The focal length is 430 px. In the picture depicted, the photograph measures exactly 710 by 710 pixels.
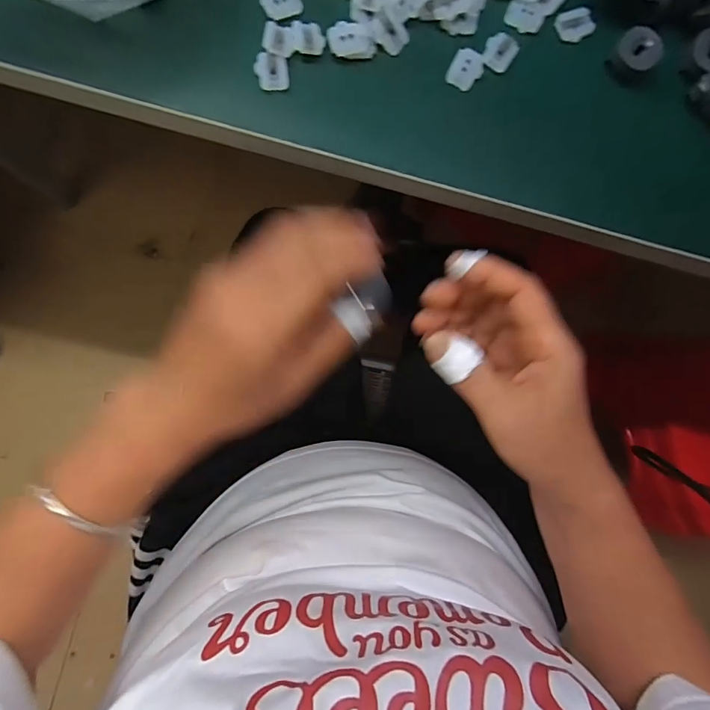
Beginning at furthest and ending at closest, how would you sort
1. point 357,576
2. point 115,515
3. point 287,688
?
point 357,576, point 115,515, point 287,688

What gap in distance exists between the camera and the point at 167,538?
1.379 ft

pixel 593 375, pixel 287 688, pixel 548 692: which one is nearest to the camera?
pixel 287 688

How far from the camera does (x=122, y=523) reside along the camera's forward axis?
0.235 meters

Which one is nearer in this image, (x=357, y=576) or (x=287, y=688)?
(x=287, y=688)

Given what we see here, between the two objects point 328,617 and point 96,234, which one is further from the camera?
point 96,234

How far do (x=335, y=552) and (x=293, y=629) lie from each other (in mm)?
83

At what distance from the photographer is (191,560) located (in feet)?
1.137

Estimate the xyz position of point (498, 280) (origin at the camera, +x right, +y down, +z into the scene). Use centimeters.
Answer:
(7.8, -4.1, 23.3)

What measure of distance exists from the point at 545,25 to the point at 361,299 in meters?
0.210

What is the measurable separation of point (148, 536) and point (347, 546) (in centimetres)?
22.7

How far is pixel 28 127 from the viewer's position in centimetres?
86.1

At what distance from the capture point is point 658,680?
26.2 cm

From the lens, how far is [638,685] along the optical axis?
0.266 m

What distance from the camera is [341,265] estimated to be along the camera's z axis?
0.211 meters

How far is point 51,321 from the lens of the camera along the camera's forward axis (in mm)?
1083

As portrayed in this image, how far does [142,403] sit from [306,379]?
87 millimetres

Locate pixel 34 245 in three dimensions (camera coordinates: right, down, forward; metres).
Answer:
(-0.740, -0.252, 0.980)

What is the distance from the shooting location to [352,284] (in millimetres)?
223

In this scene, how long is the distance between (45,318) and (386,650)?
1.196 m

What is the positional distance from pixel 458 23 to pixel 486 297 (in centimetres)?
16.6

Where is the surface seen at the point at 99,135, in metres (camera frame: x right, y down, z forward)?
(-0.578, -0.495, 0.960)

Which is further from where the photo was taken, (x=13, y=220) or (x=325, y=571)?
(x=13, y=220)
